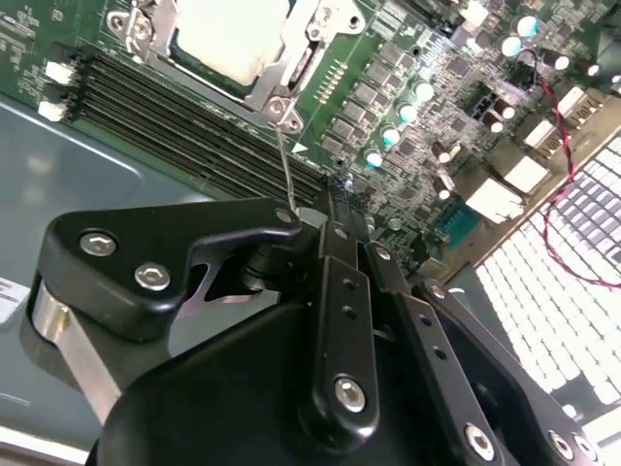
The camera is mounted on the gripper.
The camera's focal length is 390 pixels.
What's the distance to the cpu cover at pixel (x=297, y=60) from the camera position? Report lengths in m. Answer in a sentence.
In this image, the depth of the cpu cover at pixel (x=297, y=60) is roughly 0.178 m.
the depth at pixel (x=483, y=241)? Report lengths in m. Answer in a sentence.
The picture puts pixel (x=483, y=241) at a depth of 0.205 m.
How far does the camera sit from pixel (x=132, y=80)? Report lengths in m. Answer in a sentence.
Relative to the camera, pixel (x=132, y=80) sits at a depth of 0.188 m.
